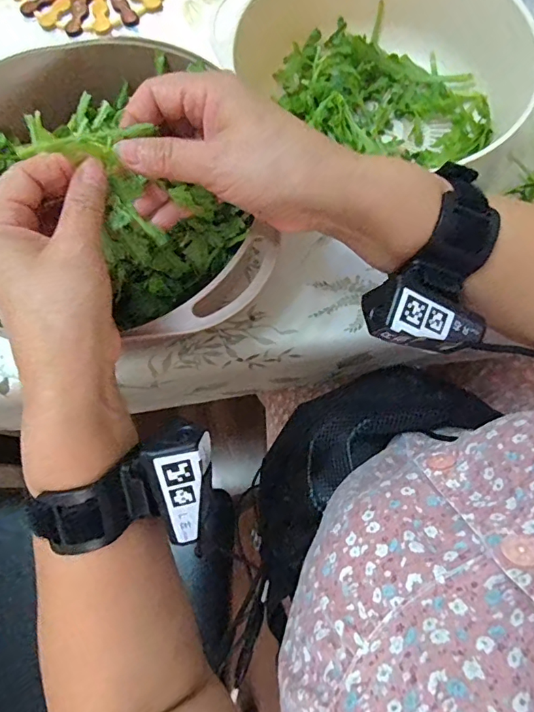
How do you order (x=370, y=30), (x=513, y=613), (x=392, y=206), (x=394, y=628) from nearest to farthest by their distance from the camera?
(x=513, y=613), (x=394, y=628), (x=392, y=206), (x=370, y=30)

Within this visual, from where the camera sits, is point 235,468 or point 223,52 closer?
point 223,52

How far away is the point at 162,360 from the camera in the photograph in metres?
0.394

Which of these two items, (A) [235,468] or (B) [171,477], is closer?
(B) [171,477]

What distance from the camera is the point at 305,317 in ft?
1.295

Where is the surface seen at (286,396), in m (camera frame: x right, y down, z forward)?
(0.025, 0.051, 0.595)

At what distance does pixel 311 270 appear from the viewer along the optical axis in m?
0.413

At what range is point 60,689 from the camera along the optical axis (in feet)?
0.878

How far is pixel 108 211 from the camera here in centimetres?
26.5

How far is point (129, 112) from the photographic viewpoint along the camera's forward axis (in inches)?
9.86

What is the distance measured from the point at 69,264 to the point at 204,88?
0.114 meters

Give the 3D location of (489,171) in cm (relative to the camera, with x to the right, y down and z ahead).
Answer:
(20.4, -17.0, 41.9)

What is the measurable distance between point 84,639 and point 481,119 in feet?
1.564

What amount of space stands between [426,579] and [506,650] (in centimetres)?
4.3

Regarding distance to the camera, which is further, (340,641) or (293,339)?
(293,339)

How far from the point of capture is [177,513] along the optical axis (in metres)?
0.263

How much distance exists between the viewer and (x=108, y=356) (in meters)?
0.249

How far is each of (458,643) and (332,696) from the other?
6.0 cm

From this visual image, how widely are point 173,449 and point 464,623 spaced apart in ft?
0.496

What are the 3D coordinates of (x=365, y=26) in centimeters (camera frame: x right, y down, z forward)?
(10.0, -33.5, 45.9)

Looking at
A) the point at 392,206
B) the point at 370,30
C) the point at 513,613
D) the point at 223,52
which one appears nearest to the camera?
the point at 513,613

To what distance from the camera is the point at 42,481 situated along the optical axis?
238 mm

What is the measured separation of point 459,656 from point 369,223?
0.200 m
